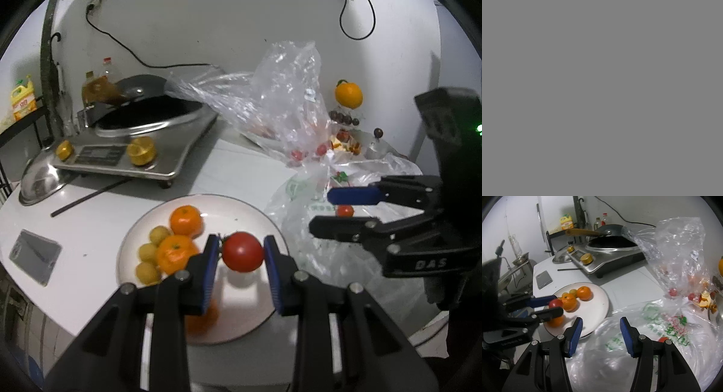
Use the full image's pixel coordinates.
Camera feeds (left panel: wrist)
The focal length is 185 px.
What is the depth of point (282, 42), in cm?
33.6
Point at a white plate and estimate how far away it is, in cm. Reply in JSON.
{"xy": [241, 207], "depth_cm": 23.2}
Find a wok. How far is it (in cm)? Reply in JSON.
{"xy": [145, 114], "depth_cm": 31.1}
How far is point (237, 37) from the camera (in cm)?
44.9
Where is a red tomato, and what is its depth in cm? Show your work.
Position in the image: (242, 251)
Opposite edges: (242, 231), (242, 273)
Apparent size = 273 - 231 = 42 px
Real size: about 2.7 cm
Depth = focal length * real size / apparent size = 185 * 2.7 / 42 = 11.9 cm
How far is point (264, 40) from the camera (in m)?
0.455
